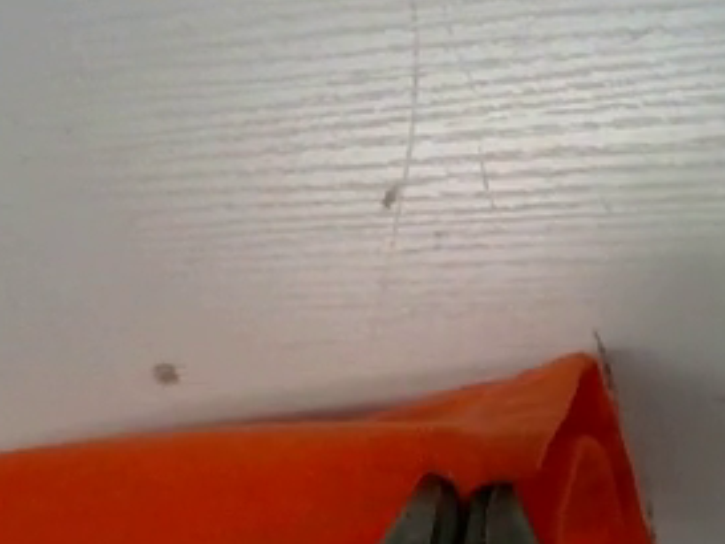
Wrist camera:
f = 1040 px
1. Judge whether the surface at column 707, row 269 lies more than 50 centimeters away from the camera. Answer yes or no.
No.
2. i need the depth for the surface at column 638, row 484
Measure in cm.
24.0 centimeters from the camera.
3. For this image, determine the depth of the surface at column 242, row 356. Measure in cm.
Around 26.6 centimeters.
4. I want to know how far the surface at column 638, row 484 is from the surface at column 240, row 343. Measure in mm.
About 104 millimeters.
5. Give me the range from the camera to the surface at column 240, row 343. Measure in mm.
Looks like 265 millimeters.
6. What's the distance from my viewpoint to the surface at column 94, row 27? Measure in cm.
27.0 centimeters, roughly.
